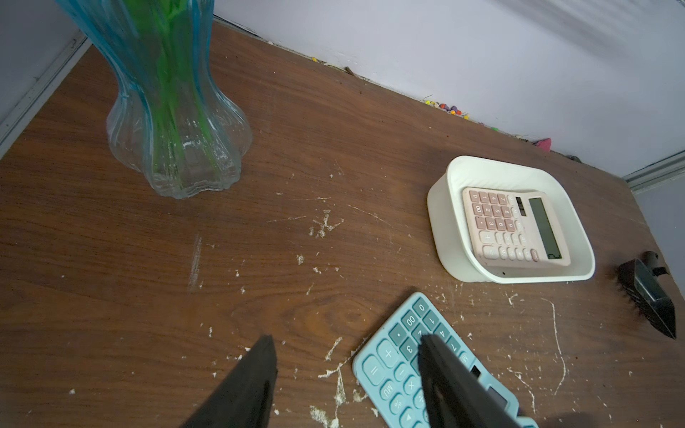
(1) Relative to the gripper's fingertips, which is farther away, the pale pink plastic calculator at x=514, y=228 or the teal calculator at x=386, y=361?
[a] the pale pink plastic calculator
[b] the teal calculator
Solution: [a] the pale pink plastic calculator
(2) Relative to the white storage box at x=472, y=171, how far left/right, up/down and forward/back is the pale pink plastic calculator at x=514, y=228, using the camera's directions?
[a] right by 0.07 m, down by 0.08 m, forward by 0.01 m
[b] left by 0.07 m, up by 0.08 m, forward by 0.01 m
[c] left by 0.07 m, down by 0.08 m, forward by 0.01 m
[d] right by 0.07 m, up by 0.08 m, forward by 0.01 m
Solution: [a] right by 0.07 m, down by 0.08 m, forward by 0.01 m
